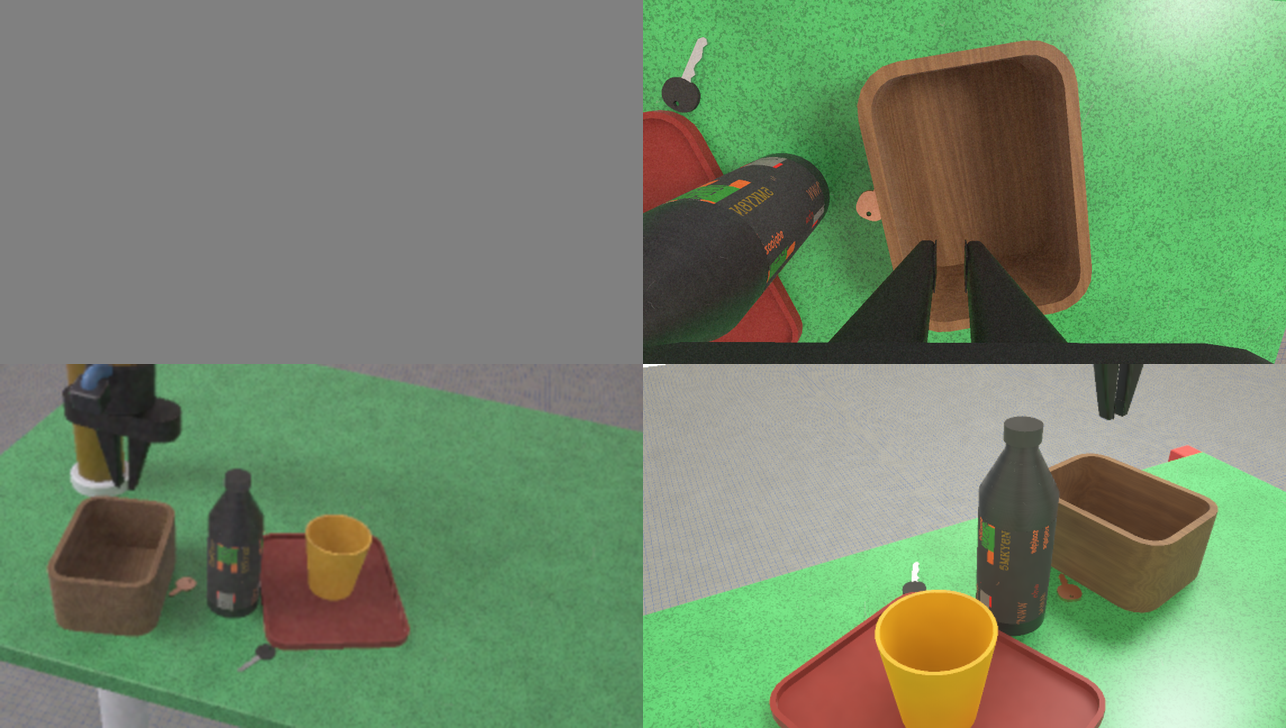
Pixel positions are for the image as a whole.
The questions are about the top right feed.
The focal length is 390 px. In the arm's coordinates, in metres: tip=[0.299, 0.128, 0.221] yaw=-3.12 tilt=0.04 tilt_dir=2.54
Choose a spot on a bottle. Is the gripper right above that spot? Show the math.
Bottle: at (725, 247)
Going straight down, the gripper lands at: (945, 163)
Error right in the image ≈ -0.096 m
Error up in the image ≈ -0.008 m
Image right, in the arm's axes = (cos(yaw), sin(yaw)) = (cos(-3.12), sin(-3.12)) = (-1.000, -0.022)
Image up, in the arm's axes = (-sin(yaw), cos(yaw)) = (0.022, -1.000)
Move = error right * image right + error up * image up = -0.096 * (-1.000, -0.022) + (-0.008) * (0.022, -1.000) = (0.096, 0.010) m
Goal = tip + move = (0.299, 0.128) + (0.096, 0.010) = (0.395, 0.138) m
Distance to move = sqrt(0.096^2 + 0.010^2) = 0.097 m
Lined up (within 0.02 m)? 0.097 >= 0.02, so no
